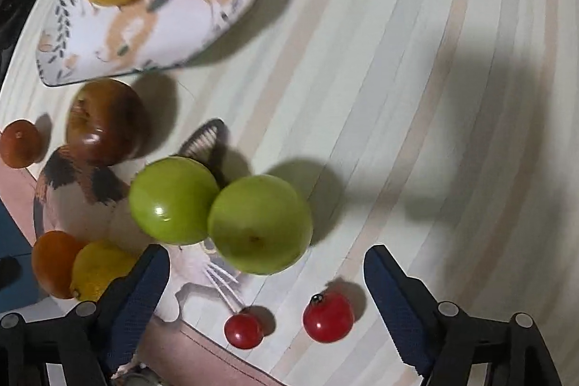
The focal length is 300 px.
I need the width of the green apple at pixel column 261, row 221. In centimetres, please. 5.0 centimeters
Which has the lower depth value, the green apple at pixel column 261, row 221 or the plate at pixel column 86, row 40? The green apple
